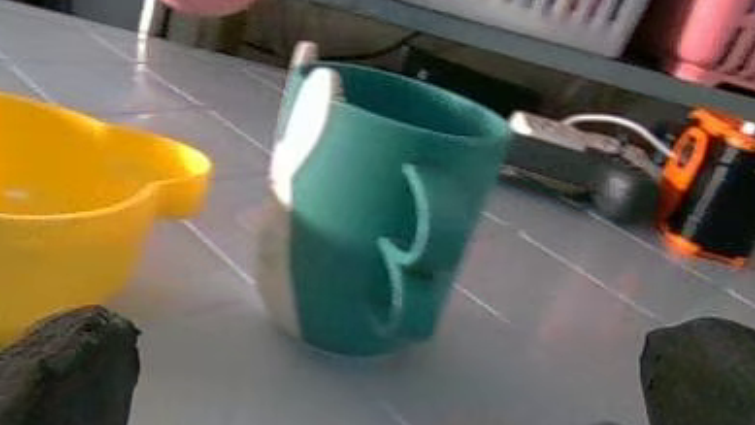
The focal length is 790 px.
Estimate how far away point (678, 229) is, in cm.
55.0
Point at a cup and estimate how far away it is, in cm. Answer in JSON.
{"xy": [383, 163], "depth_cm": 24.7}
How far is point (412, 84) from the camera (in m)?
0.312
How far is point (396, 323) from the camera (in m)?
0.243
